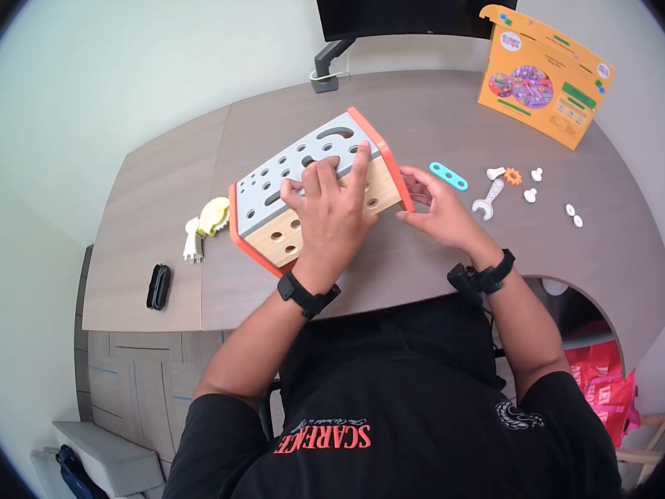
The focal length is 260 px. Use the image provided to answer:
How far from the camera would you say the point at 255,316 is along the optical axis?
323mm

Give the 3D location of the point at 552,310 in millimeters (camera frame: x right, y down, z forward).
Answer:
(1193, 341, 977)

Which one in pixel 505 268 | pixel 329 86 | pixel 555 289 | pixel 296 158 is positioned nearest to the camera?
pixel 505 268

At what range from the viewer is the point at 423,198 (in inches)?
16.02

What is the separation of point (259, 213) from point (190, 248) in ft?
0.92

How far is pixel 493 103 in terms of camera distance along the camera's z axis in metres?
0.60

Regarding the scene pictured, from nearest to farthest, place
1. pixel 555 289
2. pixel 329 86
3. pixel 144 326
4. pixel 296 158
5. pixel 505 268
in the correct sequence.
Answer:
pixel 505 268 → pixel 296 158 → pixel 144 326 → pixel 329 86 → pixel 555 289

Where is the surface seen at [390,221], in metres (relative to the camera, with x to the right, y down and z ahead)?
(0.113, -0.054, 0.492)

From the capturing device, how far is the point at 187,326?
0.48 meters

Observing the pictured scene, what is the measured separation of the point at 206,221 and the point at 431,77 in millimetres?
876

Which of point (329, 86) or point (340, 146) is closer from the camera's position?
point (340, 146)

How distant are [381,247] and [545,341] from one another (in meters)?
0.34

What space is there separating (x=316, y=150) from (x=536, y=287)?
4.289 ft

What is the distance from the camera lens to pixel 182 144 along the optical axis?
74.4cm

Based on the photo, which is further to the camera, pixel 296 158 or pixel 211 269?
pixel 211 269

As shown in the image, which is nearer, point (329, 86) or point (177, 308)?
point (177, 308)

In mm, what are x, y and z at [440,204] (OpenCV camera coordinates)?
(147, -61, 321)

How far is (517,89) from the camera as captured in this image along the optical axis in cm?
50.9

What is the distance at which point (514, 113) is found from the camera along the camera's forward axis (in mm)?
587

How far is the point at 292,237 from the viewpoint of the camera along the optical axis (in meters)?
0.38

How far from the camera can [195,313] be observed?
1.599 feet

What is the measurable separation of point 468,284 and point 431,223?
0.379ft

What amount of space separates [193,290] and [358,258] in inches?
14.54
